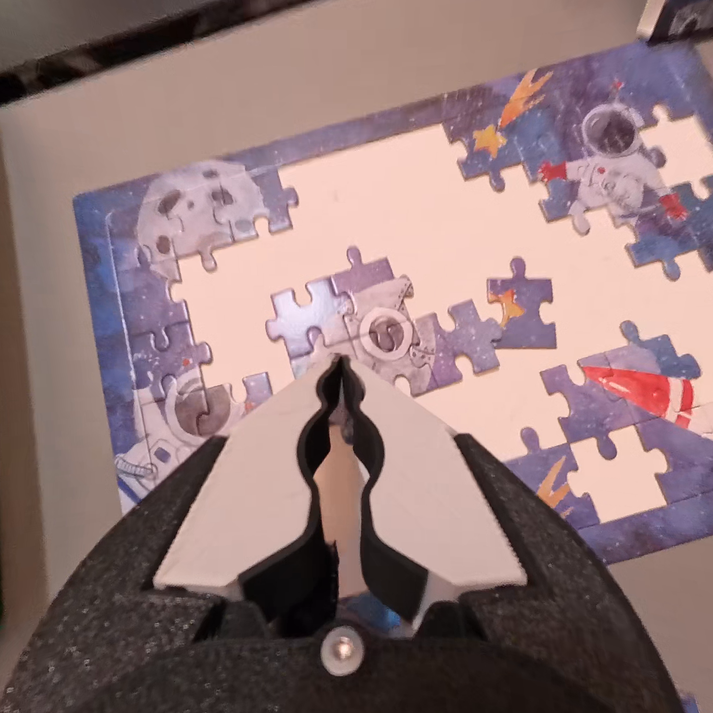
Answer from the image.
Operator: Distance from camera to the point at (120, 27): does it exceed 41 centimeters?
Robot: No
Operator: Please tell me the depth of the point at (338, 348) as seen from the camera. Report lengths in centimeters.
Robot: Around 16.8 centimeters.
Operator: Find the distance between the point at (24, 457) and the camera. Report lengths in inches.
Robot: It's about 6.2 inches away.
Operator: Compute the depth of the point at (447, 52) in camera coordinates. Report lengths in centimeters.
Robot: Estimated at 21.0 centimeters.
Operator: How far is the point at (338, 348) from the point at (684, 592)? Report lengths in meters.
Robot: That's roughly 0.159 meters.
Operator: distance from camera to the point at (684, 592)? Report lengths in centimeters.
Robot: The point at (684, 592) sits about 13.7 centimeters away.
